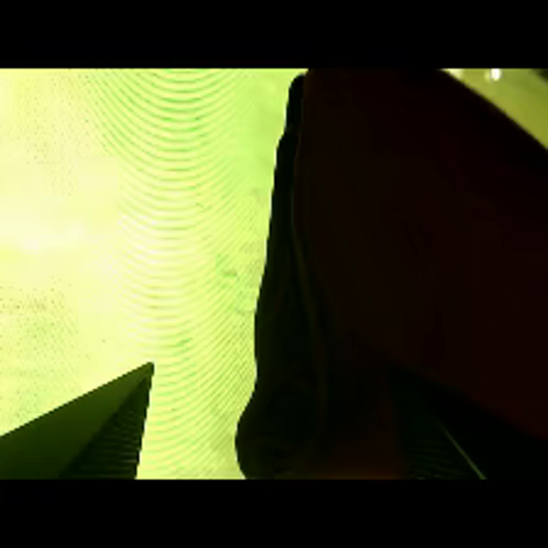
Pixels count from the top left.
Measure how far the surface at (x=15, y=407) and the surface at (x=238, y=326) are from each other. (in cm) 7.3 cm
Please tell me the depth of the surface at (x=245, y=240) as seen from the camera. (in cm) 19.9 cm
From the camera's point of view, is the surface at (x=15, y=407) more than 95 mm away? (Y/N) Y
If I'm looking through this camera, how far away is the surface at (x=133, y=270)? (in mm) 181 mm
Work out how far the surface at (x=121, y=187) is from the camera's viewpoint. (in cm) 17.8 cm
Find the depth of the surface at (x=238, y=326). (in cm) 19.8 cm
